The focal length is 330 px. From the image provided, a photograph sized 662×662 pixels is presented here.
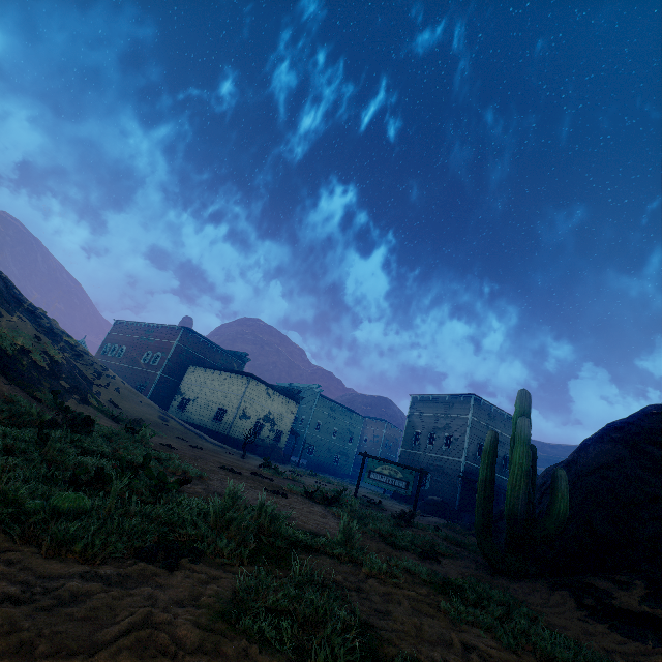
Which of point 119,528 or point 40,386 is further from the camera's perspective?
point 40,386

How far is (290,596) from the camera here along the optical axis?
2697 mm

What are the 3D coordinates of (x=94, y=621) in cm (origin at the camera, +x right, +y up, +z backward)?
(-126, -155, -177)

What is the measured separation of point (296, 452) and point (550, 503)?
1921 inches

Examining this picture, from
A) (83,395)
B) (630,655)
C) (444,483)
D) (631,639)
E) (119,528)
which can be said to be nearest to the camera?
(119,528)

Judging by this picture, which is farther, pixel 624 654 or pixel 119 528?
pixel 624 654

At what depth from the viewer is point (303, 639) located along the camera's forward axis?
87.5 inches

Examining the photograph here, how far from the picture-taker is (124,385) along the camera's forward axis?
2353 cm

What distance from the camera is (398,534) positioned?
25.5 ft

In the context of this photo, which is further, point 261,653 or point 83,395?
point 83,395

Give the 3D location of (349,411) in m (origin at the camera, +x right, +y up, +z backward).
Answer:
(3.23, -14.30, -59.03)

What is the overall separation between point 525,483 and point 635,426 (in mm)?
5164

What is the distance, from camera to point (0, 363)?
9.58 metres

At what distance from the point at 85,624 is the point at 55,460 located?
349cm

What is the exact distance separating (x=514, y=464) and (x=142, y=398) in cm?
2400

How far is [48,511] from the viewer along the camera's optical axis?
262 cm

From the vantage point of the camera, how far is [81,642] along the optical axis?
158 cm

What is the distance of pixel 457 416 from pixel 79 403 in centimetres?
2941

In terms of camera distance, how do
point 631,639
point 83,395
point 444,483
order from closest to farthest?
point 631,639, point 83,395, point 444,483

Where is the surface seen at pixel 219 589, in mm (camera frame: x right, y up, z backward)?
(-852, -1977, -2535)

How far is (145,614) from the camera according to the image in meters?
1.91

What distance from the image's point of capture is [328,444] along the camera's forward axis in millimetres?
55438

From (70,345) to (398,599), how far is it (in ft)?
83.2
